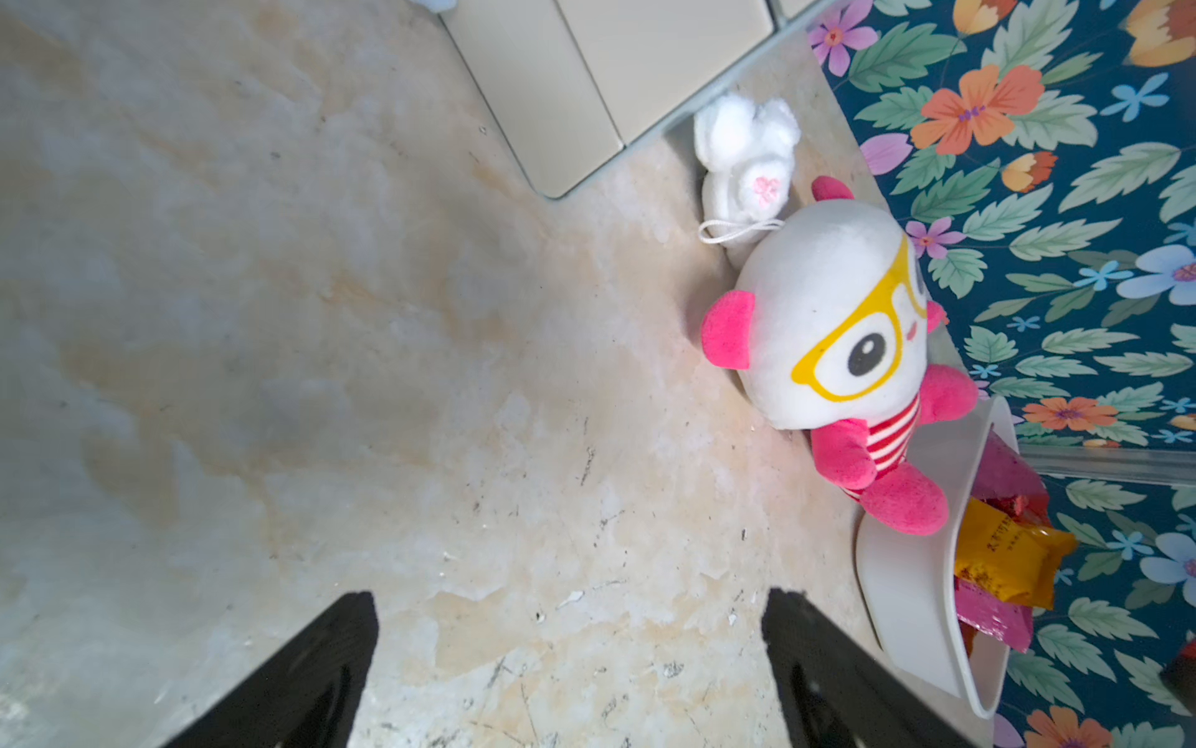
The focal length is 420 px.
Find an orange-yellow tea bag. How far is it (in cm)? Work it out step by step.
Location: (1006, 556)
Endpoints: (996, 597), (1022, 526)
Apparent size = √((1022 - 996)² + (597 - 526)²) = 76 px
Physical size ≈ 4.9 cm
Depth = focal length × physical size / apparent size = 420 × 4.9 / 76 = 27.1 cm
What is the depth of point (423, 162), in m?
0.16
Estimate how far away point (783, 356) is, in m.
0.21
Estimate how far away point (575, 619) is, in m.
0.19
